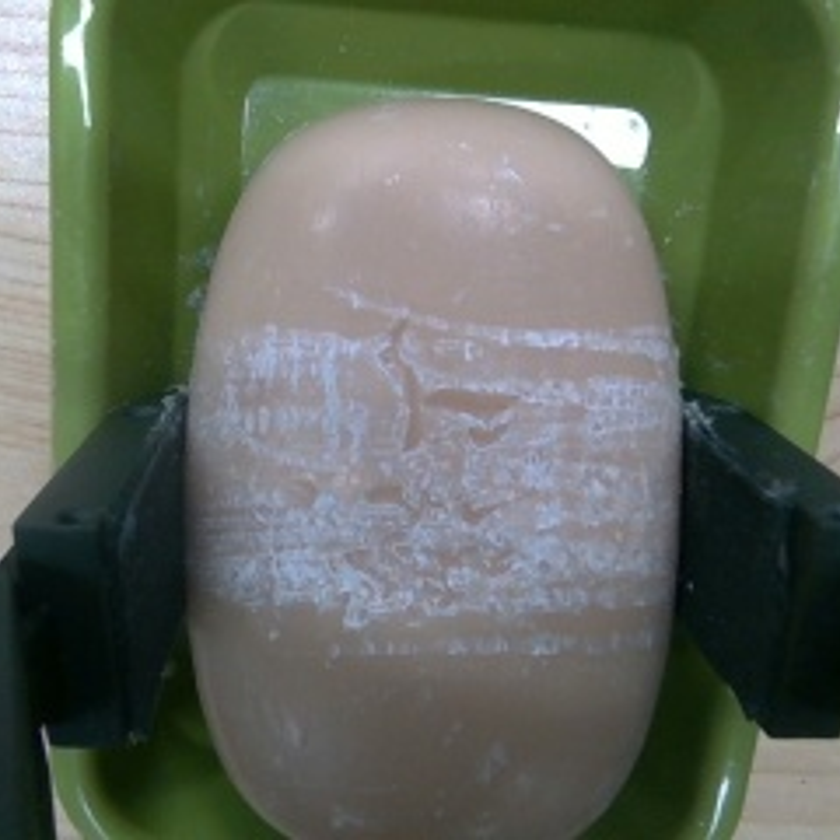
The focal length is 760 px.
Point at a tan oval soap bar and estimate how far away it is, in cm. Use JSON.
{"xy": [435, 411], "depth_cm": 7.1}
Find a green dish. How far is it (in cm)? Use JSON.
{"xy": [183, 89], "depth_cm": 10.4}
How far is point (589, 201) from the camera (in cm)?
7.3
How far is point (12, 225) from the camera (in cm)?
12.1
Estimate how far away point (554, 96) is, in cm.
11.0
